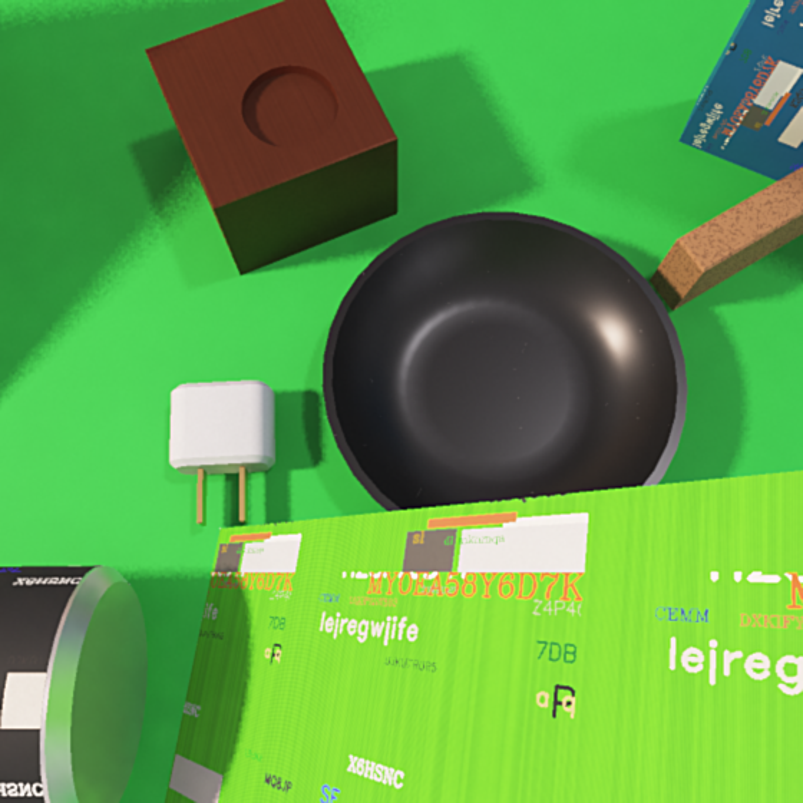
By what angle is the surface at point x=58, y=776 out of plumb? 37°
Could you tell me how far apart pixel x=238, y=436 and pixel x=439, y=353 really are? 7.1 cm
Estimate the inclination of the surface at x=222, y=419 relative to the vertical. 90°
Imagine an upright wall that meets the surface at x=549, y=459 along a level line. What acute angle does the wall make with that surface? 88°
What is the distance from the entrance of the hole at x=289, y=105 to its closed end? 0.4 cm
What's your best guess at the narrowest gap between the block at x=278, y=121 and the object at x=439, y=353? 1.9 cm
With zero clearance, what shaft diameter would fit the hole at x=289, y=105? 3.0 cm
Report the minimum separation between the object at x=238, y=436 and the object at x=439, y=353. 1.9 cm
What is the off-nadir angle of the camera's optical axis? 17°
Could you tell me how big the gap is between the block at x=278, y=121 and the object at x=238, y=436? 4.3 cm
